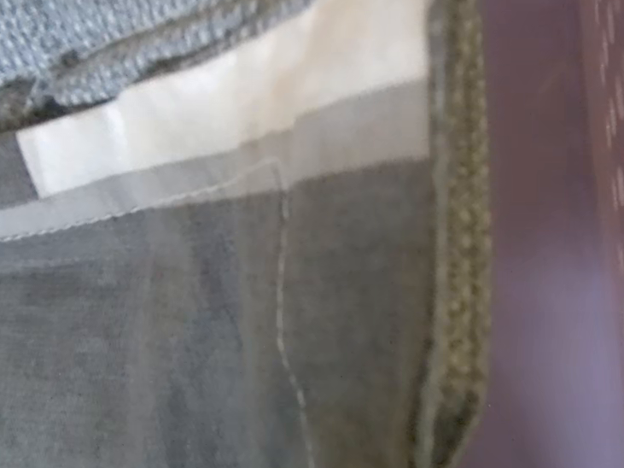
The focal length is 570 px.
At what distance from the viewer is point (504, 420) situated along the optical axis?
0.175m

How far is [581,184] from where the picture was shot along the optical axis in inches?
6.65

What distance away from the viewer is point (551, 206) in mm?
172

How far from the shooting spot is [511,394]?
6.86 inches

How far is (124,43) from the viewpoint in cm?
9.2
